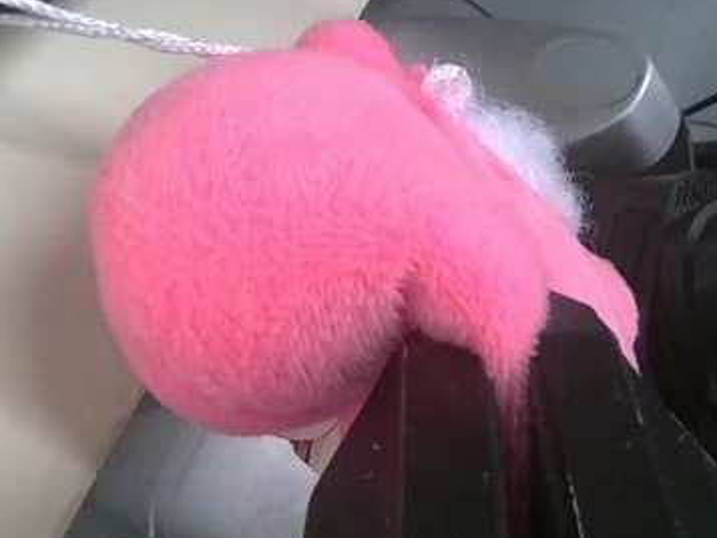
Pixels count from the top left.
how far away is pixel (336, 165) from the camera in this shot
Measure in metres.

0.077 m

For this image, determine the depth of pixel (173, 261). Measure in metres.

0.076 m

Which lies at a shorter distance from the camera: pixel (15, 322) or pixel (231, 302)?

pixel (231, 302)

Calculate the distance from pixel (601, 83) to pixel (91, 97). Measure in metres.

0.295 m

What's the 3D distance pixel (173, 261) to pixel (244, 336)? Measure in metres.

0.010 m

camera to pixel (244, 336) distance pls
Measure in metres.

0.074 m

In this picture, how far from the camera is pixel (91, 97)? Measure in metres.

0.121 m

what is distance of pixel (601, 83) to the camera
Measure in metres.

0.364 m

